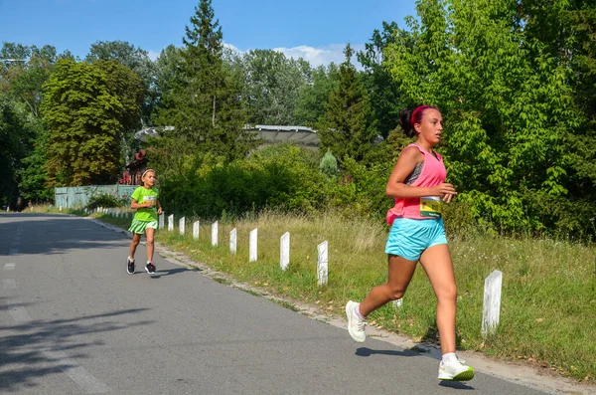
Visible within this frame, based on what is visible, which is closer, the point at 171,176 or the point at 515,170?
the point at 515,170

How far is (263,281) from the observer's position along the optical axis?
11039 mm

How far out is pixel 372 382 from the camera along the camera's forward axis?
5109mm

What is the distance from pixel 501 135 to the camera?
882 inches

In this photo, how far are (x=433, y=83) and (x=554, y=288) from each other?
15460 millimetres

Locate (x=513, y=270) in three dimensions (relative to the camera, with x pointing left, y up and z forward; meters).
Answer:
(-3.36, -1.13, 10.75)

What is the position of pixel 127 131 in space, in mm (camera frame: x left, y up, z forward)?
(19323, 7436, 78000)

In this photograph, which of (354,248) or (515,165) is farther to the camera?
(515,165)

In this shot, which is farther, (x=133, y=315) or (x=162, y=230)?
(x=162, y=230)

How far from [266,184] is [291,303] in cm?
1485

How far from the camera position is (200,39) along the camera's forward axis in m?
54.5

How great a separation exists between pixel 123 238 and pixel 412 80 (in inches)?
456

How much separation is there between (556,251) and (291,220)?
28.4 ft

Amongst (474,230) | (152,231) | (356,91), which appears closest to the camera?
(152,231)

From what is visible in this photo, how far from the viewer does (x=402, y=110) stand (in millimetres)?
5508

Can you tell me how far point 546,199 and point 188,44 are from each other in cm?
3845

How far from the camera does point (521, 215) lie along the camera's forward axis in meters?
22.6

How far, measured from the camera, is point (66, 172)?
216 feet

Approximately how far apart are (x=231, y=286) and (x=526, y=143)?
1323 cm

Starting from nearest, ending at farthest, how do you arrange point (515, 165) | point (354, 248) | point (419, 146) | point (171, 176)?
point (419, 146) → point (354, 248) → point (515, 165) → point (171, 176)

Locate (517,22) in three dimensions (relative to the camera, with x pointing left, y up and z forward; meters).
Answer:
(-8.48, 6.77, 26.61)

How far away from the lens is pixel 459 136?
2188 centimetres

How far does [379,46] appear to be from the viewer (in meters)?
64.9
